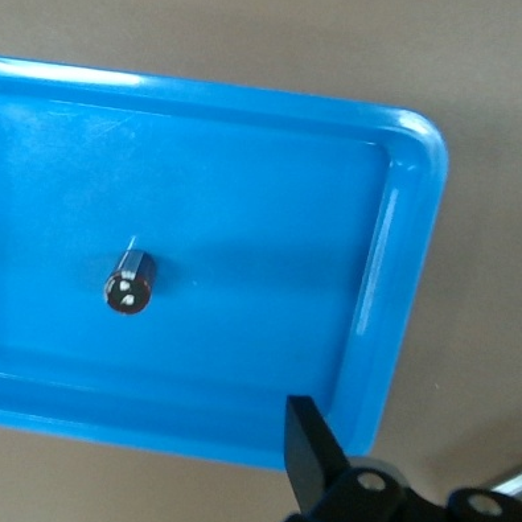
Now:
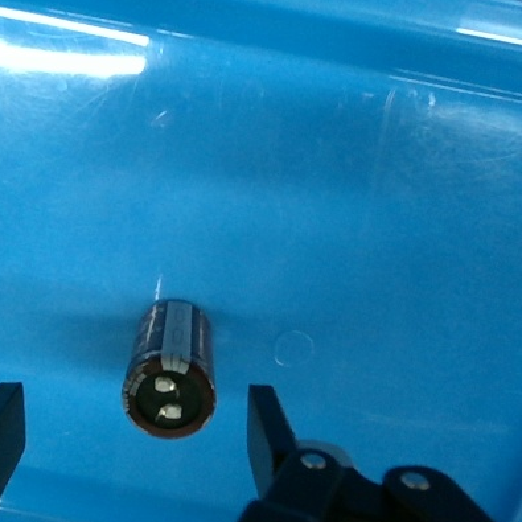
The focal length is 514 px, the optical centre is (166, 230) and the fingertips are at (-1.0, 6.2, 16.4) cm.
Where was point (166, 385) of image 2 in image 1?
[125, 285]
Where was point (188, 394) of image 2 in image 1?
[136, 290]
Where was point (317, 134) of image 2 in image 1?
[212, 158]
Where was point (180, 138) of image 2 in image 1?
[133, 164]
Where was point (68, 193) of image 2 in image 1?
[74, 195]
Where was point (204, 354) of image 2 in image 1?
[145, 272]
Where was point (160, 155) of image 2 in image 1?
[123, 173]
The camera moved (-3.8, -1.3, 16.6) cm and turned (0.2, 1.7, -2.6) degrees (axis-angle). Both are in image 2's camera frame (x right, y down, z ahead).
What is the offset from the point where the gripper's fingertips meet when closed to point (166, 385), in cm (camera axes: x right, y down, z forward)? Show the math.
Match in image 1: (125, 285)
Lens distortion: small
Corrected for the turn = (125, 285) rotated by (-0.2, -1.7, 2.6) degrees = (107, 285)
Shift in y = 285 - 385 = -100 px
Pixels from centre = 285 - 230 = 55 px
Depth = (focal length * move down - pixels from centre * move ahead) / shift = (514 * (-1.3) - 55 * 16.6) / (-100) = (-668.2 - 913) / (-100) = -1581.2 / (-100) = 15.8 cm
Right of the camera = (x - centre x) * depth / focal length = (166 - 166) * 15.8 / 514 = 0.0 cm
Down from the camera = (y - centre y) * depth / focal length = (385 - 230) * 15.8 / 514 = 4.8 cm
Offset = (right, down, depth) - fingertips = (0.0, 4.8, 15.8) - (-1.0, 6.2, 16.4) = (1.0, -1.4, -0.6) cm
Between the fingers? maybe
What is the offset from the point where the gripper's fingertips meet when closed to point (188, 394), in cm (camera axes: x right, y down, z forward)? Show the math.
Match in image 1: (136, 290)
Lens distortion: small
Corrected for the turn = (136, 290) rotated by (-0.2, -1.7, 2.6) degrees = (118, 290)
Shift in y = 290 - 394 = -104 px
Pixels from centre = 290 - 230 = 60 px
Depth = (focal length * move down - pixels from centre * move ahead) / shift = (514 * (-1.3) - 60 * 16.6) / (-104) = (-668.2 - 996) / (-104) = -1664.2 / (-104) = 16.0 cm
Right of the camera = (x - centre x) * depth / focal length = (188 - 166) * 16.0 / 514 = 0.7 cm
Down from the camera = (y - centre y) * depth / focal length = (394 - 230) * 16.0 / 514 = 5.1 cm
Offset = (right, down, depth) - fingertips = (0.7, 5.1, 16.0) - (-1.0, 6.2, 16.4) = (1.7, -1.1, -0.4) cm
Between the fingers? maybe
